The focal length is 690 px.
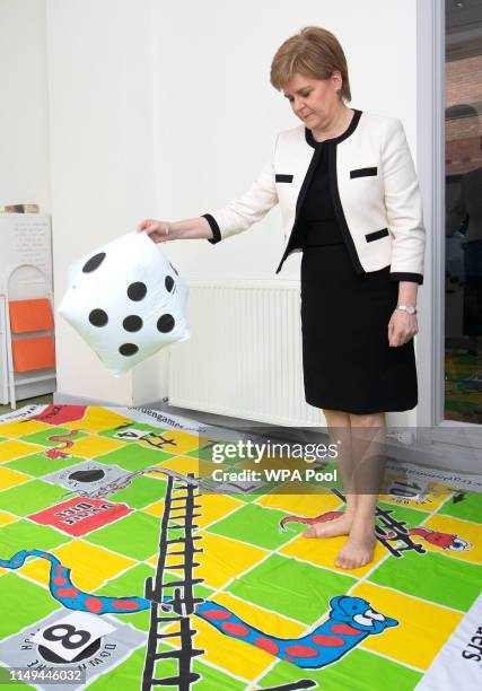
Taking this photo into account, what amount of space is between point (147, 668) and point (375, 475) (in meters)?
0.76

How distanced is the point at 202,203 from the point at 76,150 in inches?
31.2

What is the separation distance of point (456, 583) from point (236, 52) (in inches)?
89.0

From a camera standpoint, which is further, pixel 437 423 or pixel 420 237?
pixel 437 423

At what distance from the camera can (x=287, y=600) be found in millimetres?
1639

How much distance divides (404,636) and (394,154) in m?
1.09

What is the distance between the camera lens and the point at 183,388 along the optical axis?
3.17 meters

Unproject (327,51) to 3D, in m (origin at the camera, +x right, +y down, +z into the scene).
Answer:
(0.20, -0.69, 1.62)

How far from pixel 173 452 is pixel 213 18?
1.86 meters

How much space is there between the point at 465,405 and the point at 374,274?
1059mm

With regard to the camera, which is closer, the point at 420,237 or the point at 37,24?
the point at 420,237

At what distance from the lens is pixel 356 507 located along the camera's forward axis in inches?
76.7

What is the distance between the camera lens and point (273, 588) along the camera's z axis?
1691 mm

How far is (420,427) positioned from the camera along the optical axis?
8.50 ft

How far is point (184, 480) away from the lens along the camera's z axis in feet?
8.05

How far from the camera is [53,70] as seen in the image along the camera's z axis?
3500mm

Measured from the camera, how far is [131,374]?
334 cm

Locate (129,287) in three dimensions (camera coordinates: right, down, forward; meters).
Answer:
(-0.27, -0.14, 1.66)

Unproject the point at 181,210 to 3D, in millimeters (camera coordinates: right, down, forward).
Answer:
(-279, -630, 3230)

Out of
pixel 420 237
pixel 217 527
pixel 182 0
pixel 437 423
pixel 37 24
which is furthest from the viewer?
pixel 37 24

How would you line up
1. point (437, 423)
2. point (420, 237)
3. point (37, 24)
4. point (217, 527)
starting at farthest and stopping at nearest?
point (37, 24)
point (437, 423)
point (217, 527)
point (420, 237)

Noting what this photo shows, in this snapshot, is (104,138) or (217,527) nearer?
(217,527)

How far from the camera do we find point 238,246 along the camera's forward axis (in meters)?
3.00
